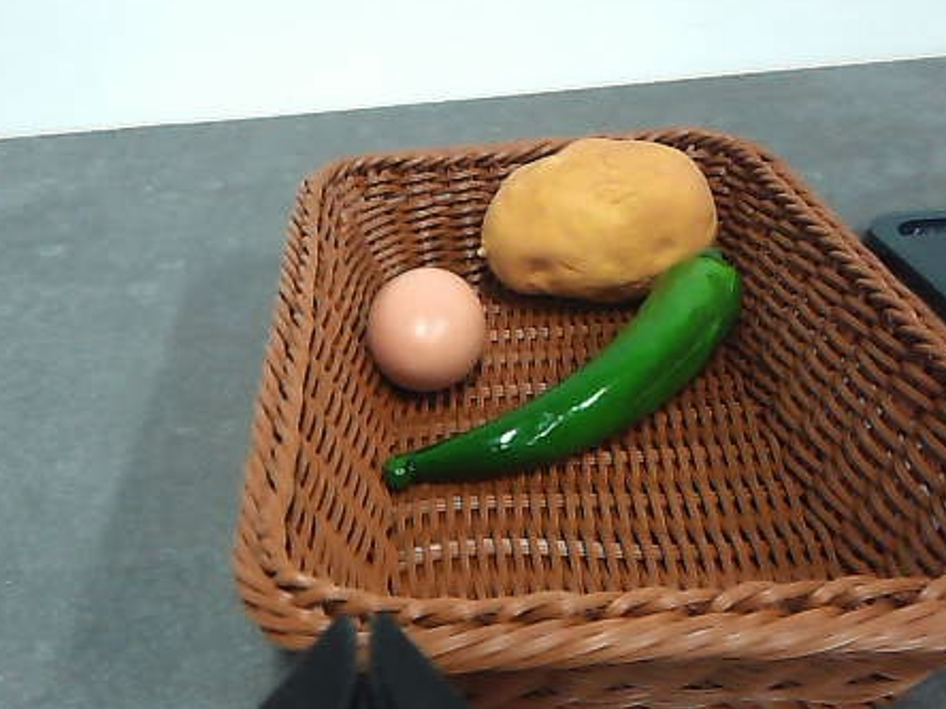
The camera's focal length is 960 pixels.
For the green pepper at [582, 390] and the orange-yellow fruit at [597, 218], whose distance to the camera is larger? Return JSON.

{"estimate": "orange-yellow fruit"}

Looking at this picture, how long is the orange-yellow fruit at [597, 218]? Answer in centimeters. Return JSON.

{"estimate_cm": 9.0}

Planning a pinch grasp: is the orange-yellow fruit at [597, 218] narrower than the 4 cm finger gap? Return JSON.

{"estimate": false}

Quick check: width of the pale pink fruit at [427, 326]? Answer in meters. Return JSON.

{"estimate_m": 0.042}

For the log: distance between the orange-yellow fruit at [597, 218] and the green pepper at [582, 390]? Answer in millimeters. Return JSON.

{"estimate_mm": 86}

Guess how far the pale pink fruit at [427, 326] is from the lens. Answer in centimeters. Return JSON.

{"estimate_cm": 33.1}

